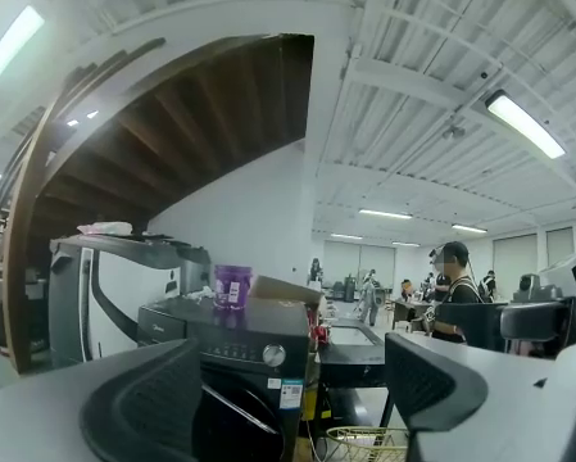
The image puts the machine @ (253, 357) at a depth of 49 cm.
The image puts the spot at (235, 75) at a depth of 111 cm.
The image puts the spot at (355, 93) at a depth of 153 cm.
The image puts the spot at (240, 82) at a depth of 118 cm.
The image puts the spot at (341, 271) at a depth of 509 cm.
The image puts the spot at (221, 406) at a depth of 43 cm.
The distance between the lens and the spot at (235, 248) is 192 cm.
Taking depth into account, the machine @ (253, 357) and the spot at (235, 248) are 150 cm apart.
